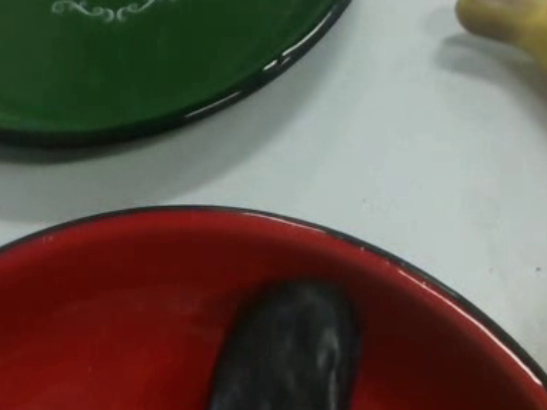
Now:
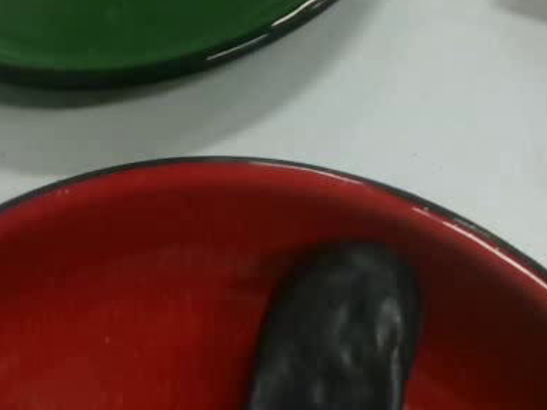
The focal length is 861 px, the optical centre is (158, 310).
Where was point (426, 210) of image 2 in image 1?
[364, 251]
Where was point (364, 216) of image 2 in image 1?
[310, 256]
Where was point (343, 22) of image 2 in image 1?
[301, 82]
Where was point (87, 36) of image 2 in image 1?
[73, 99]
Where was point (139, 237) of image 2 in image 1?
[115, 278]
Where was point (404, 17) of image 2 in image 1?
[355, 78]
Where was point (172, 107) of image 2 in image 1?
[148, 161]
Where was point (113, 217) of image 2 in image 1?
[91, 260]
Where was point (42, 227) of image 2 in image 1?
[28, 270]
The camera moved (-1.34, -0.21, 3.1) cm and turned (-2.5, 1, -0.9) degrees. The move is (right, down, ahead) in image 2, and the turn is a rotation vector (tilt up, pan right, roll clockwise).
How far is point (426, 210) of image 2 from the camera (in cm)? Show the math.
Same point in image 1: (364, 251)
Lens distortion: small
Without the rotation = (364, 251) rotated by (2.5, -1, 0.9) degrees = (350, 217)
Parallax in x = 350 − 426 = -76 px
Pixels from centre = 350 − 158 = 192 px
Depth = (focal length × move right − pixels from centre × move ahead) ÷ parallax = (861 × (-1.34) − 192 × 3.1) ÷ (-76) = (-1153.74 − 595.2) ÷ (-76) = -1748.94 ÷ (-76) = 23.0 cm
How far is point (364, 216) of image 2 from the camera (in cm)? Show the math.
Same point in image 1: (310, 256)
Lens distortion: small
Without the rotation = (310, 256) rotated by (2.5, -1, 0.9) degrees = (296, 221)
Parallax in x = 296 − 364 = -68 px
Pixels from centre = 296 − 158 = 138 px
Depth = (focal length × move right − pixels from centre × move ahead) ÷ parallax = (861 × (-1.34) − 138 × 3.1) ÷ (-68) = (-1153.74 − 427.8) ÷ (-68) = -1581.54 ÷ (-68) = 23.3 cm
